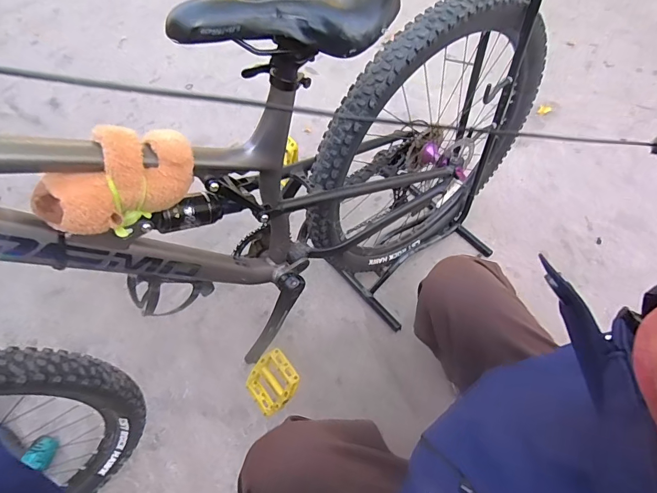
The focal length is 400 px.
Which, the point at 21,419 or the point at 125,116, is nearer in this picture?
the point at 21,419

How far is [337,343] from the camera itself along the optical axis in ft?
3.485

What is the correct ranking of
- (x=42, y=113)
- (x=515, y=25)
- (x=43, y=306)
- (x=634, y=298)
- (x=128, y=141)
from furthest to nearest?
(x=42, y=113)
(x=43, y=306)
(x=634, y=298)
(x=515, y=25)
(x=128, y=141)

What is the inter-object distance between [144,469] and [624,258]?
133.9 centimetres

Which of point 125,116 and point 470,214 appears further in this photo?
point 125,116

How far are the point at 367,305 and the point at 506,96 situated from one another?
0.617m

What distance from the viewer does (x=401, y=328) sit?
105.0 cm

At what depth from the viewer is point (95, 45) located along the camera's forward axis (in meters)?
1.958

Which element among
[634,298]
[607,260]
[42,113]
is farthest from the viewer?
[42,113]

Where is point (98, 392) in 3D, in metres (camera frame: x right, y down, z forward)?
(-0.368, 0.236, 0.684)

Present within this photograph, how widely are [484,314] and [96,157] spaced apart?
506 millimetres

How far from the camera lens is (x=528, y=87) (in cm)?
90.6

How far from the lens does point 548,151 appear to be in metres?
1.323

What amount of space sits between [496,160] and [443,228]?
0.242 m

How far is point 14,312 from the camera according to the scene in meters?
1.219

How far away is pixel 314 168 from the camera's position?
710 mm

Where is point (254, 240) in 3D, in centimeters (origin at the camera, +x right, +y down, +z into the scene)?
(-14.1, -1.2, 79.2)

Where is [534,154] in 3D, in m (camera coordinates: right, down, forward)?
(0.711, -0.317, 1.328)

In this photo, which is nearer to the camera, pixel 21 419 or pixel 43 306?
pixel 21 419

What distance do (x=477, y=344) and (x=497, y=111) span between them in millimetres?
575

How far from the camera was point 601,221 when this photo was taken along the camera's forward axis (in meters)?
1.150

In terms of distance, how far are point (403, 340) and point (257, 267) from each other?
47.3cm

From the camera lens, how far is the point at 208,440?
3.181 feet
